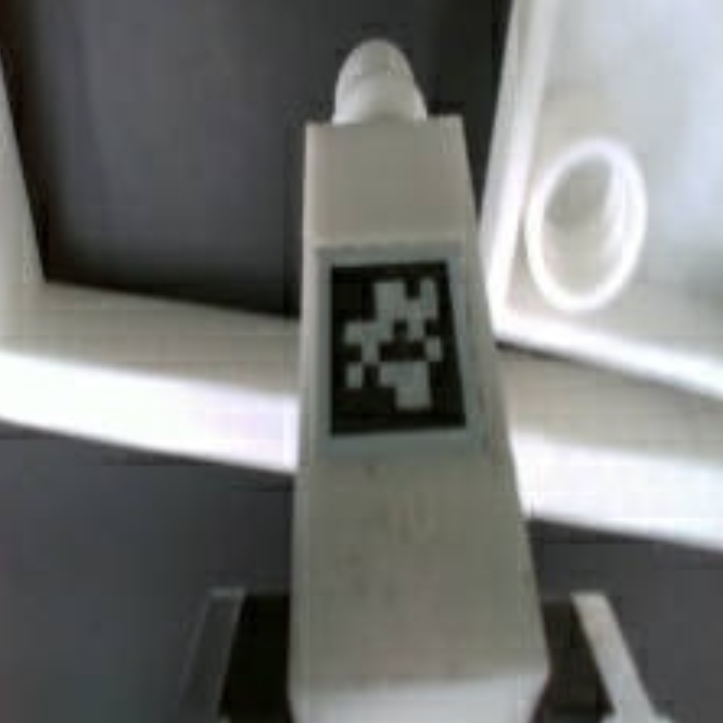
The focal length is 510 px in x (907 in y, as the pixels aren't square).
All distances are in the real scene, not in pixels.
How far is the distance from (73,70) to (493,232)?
15.1 centimetres

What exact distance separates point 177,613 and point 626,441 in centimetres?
22.3

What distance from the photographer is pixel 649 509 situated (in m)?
0.178

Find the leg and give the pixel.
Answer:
[395,356]

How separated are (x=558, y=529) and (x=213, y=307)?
0.515 feet

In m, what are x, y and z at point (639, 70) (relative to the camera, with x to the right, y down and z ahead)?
(0.086, -0.051, 0.159)

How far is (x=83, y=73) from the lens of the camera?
0.186m

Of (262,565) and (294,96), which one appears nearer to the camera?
(294,96)

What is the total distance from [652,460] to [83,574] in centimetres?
27.0

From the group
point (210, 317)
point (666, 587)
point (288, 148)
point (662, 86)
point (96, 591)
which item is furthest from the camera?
point (96, 591)

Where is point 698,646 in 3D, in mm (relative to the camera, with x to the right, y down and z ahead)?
(157, 75, 239)

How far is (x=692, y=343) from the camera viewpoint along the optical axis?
16.0cm

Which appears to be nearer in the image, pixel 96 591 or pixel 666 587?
pixel 666 587

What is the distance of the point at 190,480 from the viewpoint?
0.245 meters

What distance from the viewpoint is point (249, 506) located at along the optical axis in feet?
0.807

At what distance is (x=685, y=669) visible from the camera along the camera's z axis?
24.4 centimetres

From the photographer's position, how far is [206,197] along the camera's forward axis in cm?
19.5

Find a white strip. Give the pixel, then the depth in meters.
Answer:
(128, 382), 0.191 meters

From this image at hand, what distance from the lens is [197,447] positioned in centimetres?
19.5
